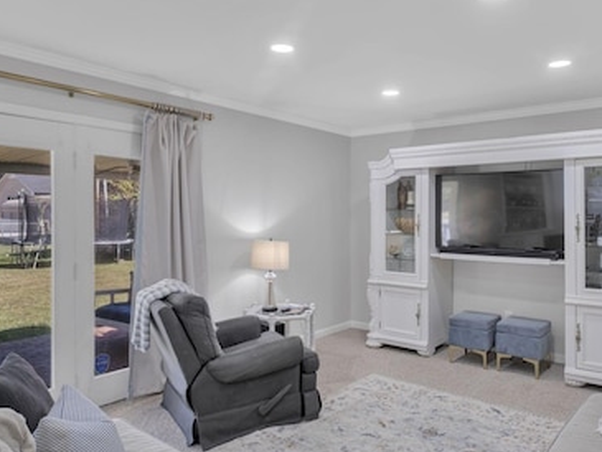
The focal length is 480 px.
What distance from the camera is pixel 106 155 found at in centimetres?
375

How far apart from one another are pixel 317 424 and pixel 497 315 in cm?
228

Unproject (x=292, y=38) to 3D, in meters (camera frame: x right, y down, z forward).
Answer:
(-0.04, -1.14, 2.93)

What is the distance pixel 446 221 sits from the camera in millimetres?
4864

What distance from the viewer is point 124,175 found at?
3854mm

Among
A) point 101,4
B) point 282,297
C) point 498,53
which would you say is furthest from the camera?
point 282,297

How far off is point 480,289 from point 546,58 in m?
2.56

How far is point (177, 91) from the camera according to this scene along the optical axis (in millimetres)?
4161

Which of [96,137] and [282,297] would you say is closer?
[96,137]

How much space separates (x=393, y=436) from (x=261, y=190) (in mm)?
2658

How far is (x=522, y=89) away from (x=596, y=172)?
36.3 inches

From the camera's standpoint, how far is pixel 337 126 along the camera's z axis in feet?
18.6

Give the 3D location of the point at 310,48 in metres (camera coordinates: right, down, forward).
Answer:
(0.07, -1.14, 3.09)

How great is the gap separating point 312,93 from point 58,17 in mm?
2027

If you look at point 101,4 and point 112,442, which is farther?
point 101,4

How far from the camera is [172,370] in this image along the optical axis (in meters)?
3.17

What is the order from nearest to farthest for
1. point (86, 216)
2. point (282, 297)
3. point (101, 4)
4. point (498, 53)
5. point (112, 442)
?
1. point (112, 442)
2. point (101, 4)
3. point (498, 53)
4. point (86, 216)
5. point (282, 297)

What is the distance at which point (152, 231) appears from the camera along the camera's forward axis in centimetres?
387

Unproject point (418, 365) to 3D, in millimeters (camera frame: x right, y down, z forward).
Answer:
(1114, 1303, 4504)

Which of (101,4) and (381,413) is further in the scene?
(381,413)

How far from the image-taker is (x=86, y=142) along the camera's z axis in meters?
3.64

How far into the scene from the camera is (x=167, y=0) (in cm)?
250

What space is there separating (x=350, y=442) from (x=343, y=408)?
1.71 ft
